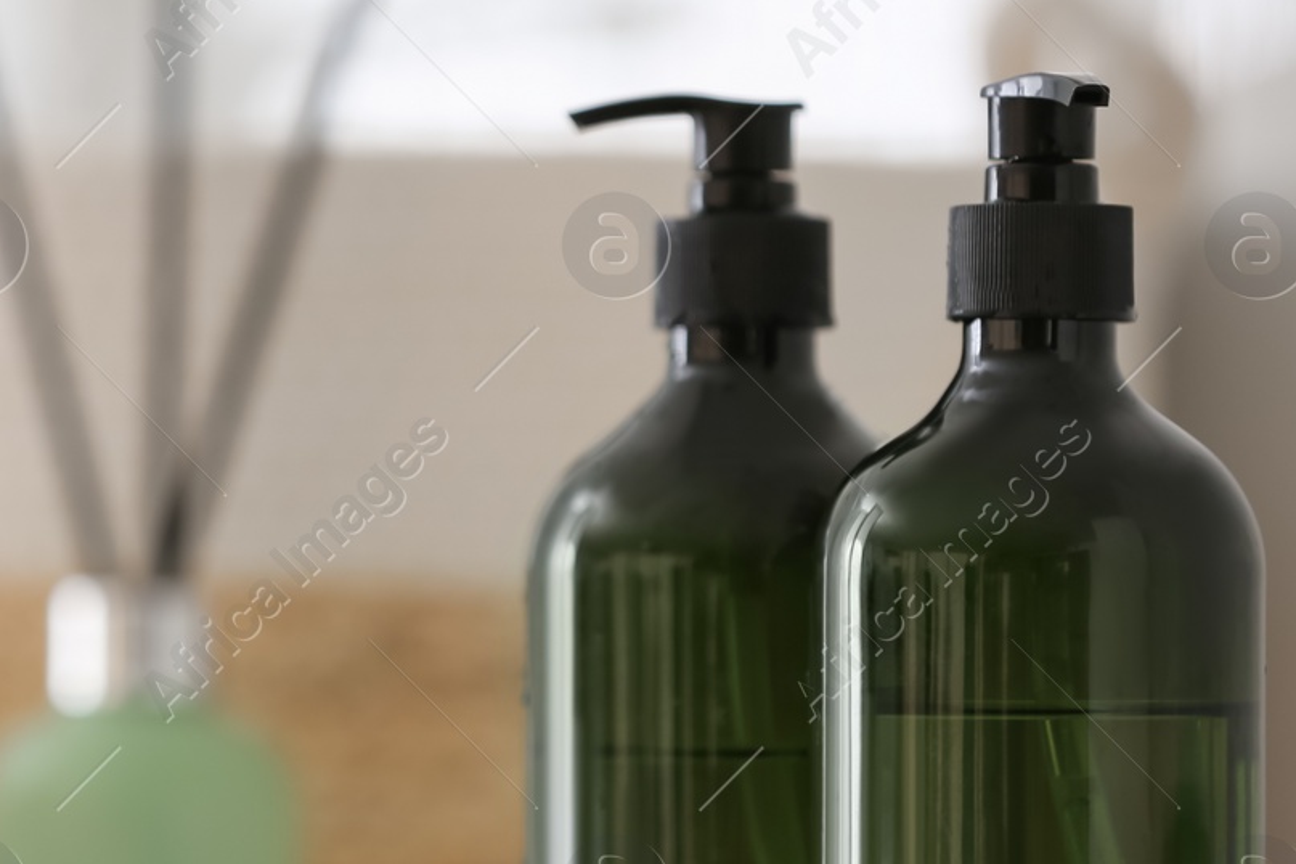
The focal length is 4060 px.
Relative to the black pump nozzle located at (x=736, y=217), the reed diffuser located at (x=122, y=644) is further back by 5.7 inches.
Looking through the camera, pixel (x=932, y=575) is about 22.8 inches away.
In camera coordinates, the diffuser reed stick located at (x=171, y=212) has a depth of 33.5 inches.
Compared with pixel (x=1102, y=752), pixel (x=582, y=161) is farther from the lens by 9.6 inches.
The black pump nozzle located at (x=736, y=217) lies at a distance from the reed diffuser located at (x=122, y=644) of about 7.5 inches.
From the lens, pixel (x=957, y=572) is about 22.8 inches away.
